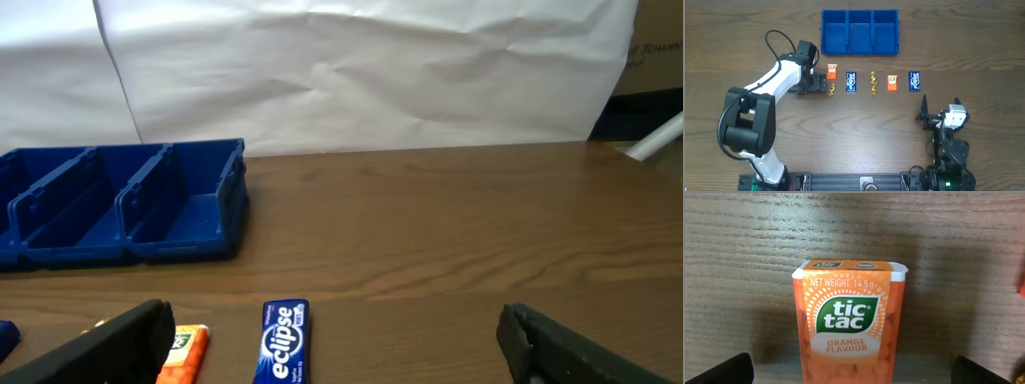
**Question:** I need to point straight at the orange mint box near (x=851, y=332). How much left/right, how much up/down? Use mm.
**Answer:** About 2 mm to the right and 27 mm up.

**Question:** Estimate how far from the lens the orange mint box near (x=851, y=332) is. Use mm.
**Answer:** 77 mm.

